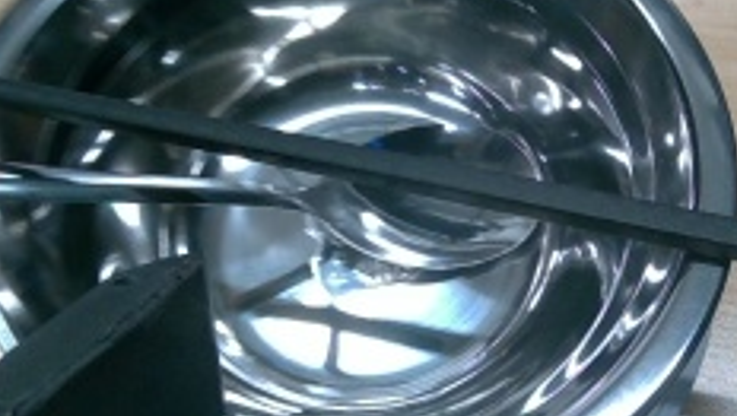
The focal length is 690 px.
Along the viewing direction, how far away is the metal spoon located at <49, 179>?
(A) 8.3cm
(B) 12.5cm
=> (B) 12.5cm
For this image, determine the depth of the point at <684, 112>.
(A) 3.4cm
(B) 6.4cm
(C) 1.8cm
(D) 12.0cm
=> (D) 12.0cm
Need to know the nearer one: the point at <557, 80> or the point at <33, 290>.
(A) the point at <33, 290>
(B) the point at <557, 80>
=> (A) the point at <33, 290>
